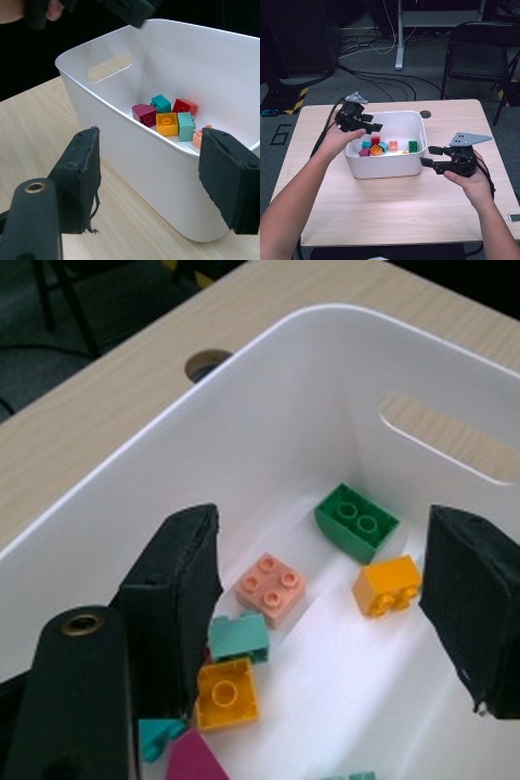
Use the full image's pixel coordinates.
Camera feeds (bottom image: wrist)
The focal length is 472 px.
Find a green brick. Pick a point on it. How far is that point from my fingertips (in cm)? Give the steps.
Where the fingertips would meet: pixel (324, 551), depth: about 11.4 cm
Green brick: pixel (356, 519), depth: about 31.1 cm
Forward = object depth - fingertip depth = 31.1 - 11.4 = 19.7 cm
Right of the fingertips: about 3.8 cm
Down from the fingertips: about -0.8 cm
Straight-line distance = sqrt(forward^2 + right^2 + down^2) = sqrt(19.7^2 + 3.8^2 + (-0.8)^2) = 20.1 cm
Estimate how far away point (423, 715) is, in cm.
27.0
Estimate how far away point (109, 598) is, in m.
0.215
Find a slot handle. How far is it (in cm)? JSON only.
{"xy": [451, 441], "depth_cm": 38.1}
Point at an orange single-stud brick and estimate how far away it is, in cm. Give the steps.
Location: (226, 692)
Edges: (218, 664), (230, 725)
Span in the image = sqrt((230 - 218)^2 + (725 - 664)^2) = 62 px
Real span: about 3.2 cm
Distance from the camera = focal length * real span / span in the image = 472 * 3.2 / 62 = 24.4 cm
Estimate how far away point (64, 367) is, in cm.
129.8
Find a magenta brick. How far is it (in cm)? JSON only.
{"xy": [194, 759], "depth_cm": 22.0}
